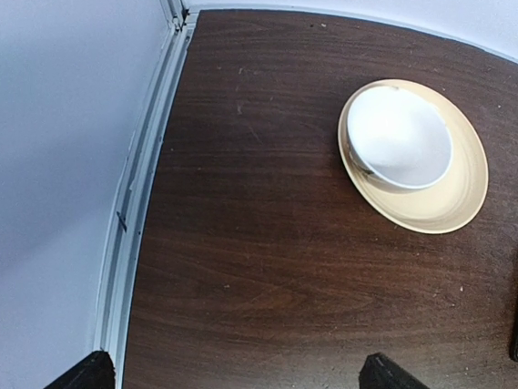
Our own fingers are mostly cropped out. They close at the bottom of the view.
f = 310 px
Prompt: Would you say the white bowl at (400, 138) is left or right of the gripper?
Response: Easy: right.

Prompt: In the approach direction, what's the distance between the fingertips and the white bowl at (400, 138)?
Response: Looks like 257 millimetres.

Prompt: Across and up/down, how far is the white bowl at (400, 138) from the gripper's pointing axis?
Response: Move 185 millimetres to the right and 41 millimetres up.

